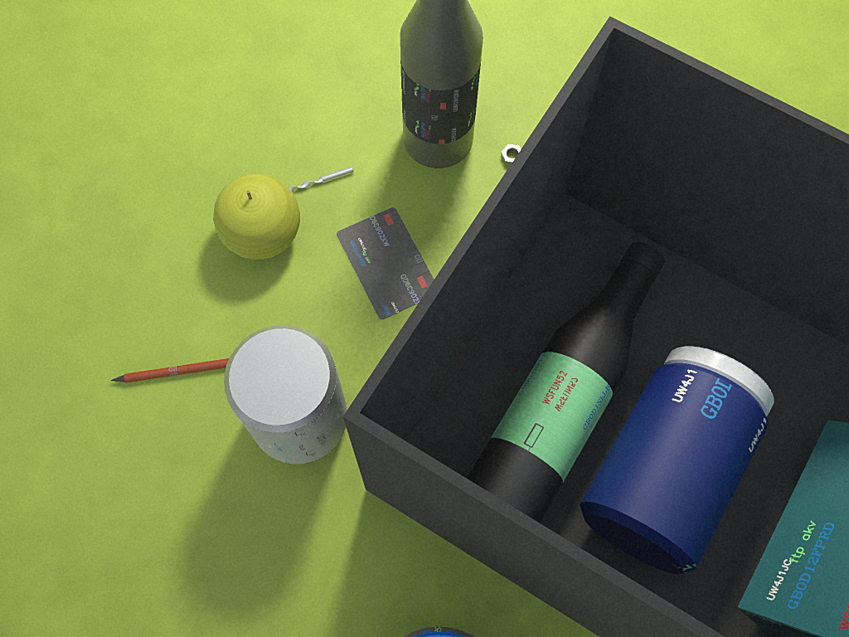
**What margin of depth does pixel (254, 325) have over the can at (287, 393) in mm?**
133 mm

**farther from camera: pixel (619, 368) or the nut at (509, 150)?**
The nut at (509, 150)

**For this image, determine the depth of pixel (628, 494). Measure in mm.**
619 mm

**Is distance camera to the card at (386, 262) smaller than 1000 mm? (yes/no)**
Yes

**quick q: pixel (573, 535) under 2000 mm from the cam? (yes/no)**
Yes

